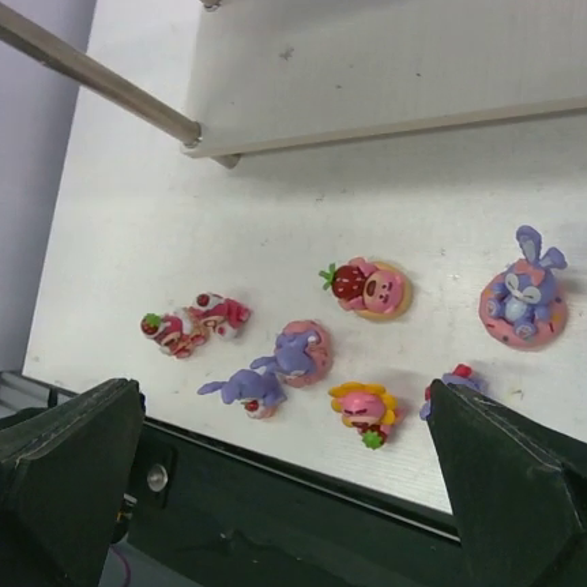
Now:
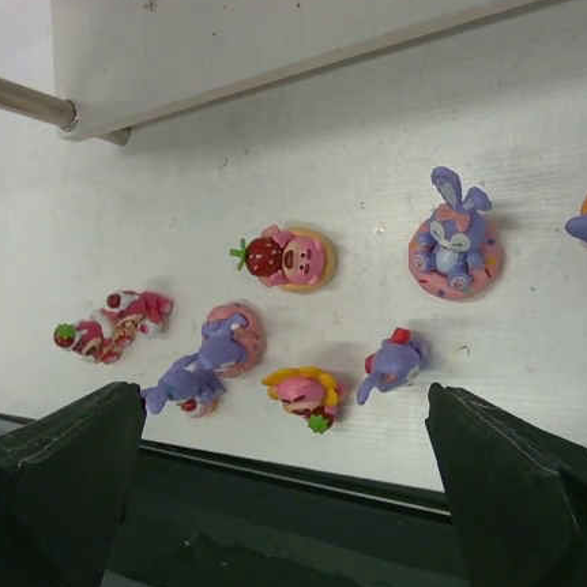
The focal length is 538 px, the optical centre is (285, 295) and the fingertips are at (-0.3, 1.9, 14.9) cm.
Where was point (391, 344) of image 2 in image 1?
[453, 376]
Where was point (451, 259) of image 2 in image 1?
[520, 309]
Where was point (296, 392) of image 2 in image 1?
[359, 406]
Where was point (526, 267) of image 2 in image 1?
[586, 328]
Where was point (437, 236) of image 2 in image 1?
[511, 286]
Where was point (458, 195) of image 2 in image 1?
[537, 253]
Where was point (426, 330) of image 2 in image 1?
[486, 371]
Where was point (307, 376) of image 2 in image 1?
[371, 392]
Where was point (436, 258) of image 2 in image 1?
[506, 306]
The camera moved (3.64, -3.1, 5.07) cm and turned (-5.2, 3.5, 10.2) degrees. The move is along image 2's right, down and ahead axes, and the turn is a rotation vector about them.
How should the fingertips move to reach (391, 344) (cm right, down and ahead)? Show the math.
In image 1: (453, 376)
Lens distortion: small
Corrected for the turn = (453, 376) rotated by (5.2, -3.5, -10.2) degrees = (424, 299)
Disparity in y = 299 - 344 = -45 px
Pixels from centre = 299 - 295 = 4 px
Depth = (focal length * move down - pixels from centre * move ahead) / disparity = (538 * (-3.1) - 4 * 5.07) / (-45) = (-1667.8 - 20.28) / (-45) = -1688.08 / (-45) = 37.5 cm
Right of the camera = (x - centre x) * depth / focal length = (391 - 285) * 37.5 / 538 = 7.4 cm
Down from the camera = (y - centre y) * depth / focal length = (344 - 295) * 37.5 / 538 = 3.4 cm
Offset = (right, down, depth) - fingertips = (7.4, 3.4, 37.5) - (-0.3, 1.9, 14.9) = (7.7, 1.5, 22.6) cm
Between the fingers? no
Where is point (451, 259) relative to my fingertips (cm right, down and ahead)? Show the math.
In image 1: (520, 309)
Lens distortion: small
Corrected for the turn = (520, 309) rotated by (5.2, -3.5, -10.2) degrees = (478, 222)
Disparity in y = 222 - 259 = -37 px
Pixels from centre = 222 - 295 = -73 px
Depth = (focal length * move down - pixels from centre * move ahead) / disparity = (538 * (-3.1) - (-73) * 5.07) / (-37) = (-1667.8 - (-370.11)) / (-37) = -1297.69 / (-37) = 35.1 cm
Right of the camera = (x - centre x) * depth / focal length = (451 - 285) * 35.1 / 538 = 10.8 cm
Down from the camera = (y - centre y) * depth / focal length = (259 - 295) * 35.1 / 538 = -2.3 cm
Offset = (right, down, depth) - fingertips = (10.8, -2.3, 35.1) - (-0.3, 1.9, 14.9) = (11.1, -4.2, 20.2) cm
Between the fingers? no
